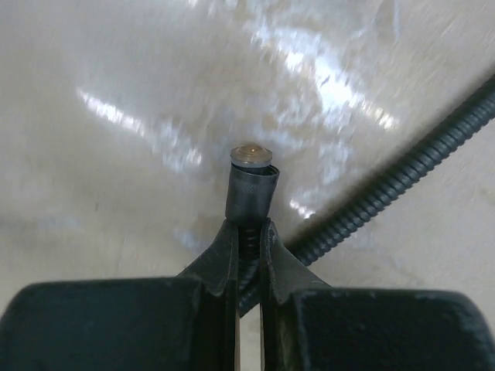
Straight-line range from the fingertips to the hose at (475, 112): 0.114 metres.
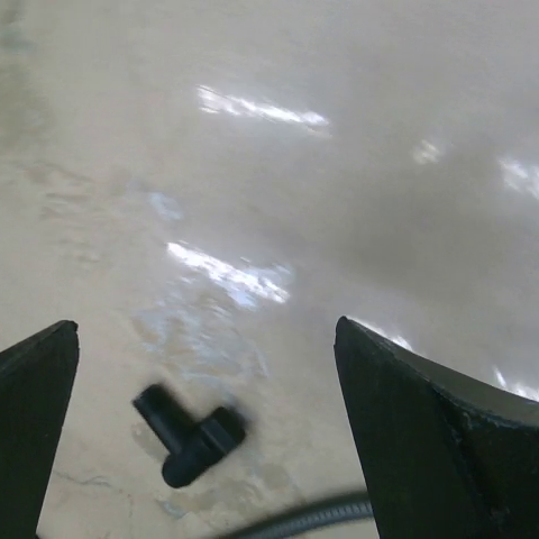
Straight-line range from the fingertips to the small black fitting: 0.138 metres.
